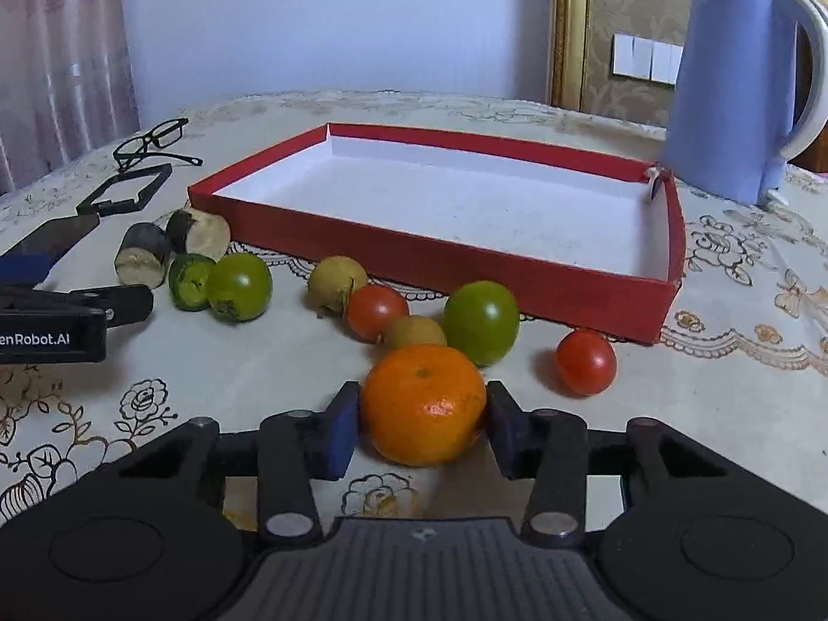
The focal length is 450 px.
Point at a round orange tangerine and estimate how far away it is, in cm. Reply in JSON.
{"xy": [424, 403], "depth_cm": 12.1}
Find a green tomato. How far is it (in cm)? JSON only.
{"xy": [481, 323], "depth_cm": 17.9}
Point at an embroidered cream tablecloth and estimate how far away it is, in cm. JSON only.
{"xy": [758, 395], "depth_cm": 16.4}
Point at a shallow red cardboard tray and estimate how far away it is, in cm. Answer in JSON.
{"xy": [457, 262], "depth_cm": 21.7}
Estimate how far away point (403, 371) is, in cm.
13.0
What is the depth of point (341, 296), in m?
0.21
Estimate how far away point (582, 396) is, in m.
0.17
